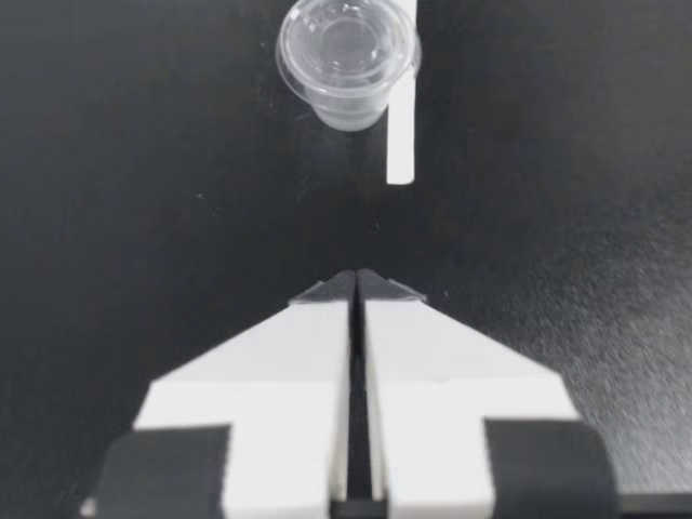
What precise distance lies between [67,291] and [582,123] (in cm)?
18.3

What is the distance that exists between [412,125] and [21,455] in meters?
0.164

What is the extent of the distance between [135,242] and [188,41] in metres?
0.080

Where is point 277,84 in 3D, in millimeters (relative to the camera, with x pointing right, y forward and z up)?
(-32, 249, 62)

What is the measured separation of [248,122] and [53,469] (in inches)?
5.04

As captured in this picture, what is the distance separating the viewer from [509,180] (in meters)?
0.236

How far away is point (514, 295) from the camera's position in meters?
0.222

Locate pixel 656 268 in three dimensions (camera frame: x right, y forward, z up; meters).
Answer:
(0.095, 0.225, -0.004)

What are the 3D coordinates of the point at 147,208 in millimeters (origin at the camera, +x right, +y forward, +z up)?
(-74, 232, 16)

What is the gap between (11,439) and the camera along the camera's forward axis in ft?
0.677

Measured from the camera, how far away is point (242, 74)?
0.819 feet

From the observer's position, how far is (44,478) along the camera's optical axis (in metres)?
0.203

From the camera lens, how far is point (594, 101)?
24.7 centimetres

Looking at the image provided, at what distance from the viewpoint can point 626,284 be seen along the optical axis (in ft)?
0.733

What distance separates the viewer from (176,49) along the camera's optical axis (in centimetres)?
25.3

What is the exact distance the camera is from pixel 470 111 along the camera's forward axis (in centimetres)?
24.5

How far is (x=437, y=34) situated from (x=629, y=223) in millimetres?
98

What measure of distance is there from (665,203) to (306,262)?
0.123 meters
